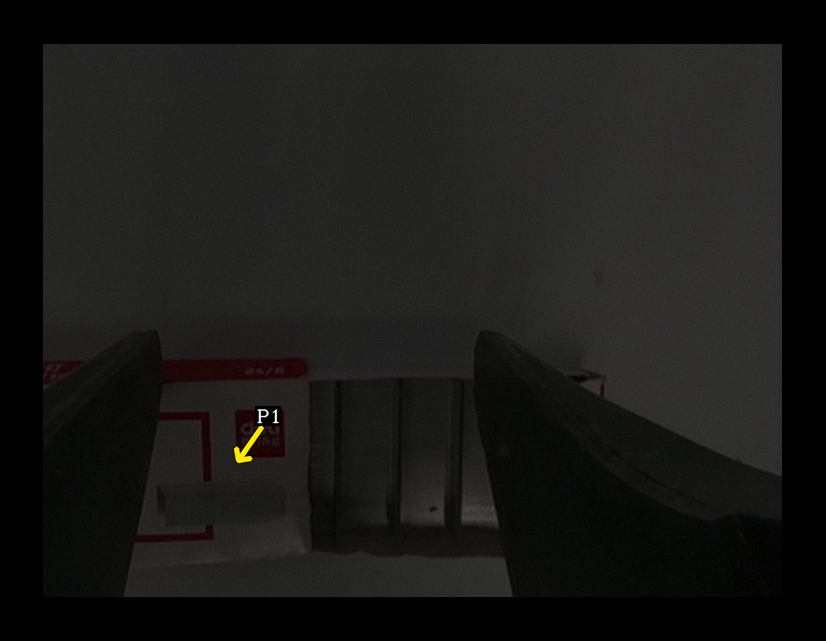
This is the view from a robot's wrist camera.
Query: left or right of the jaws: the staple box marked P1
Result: Left
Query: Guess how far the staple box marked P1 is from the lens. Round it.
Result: 16 cm
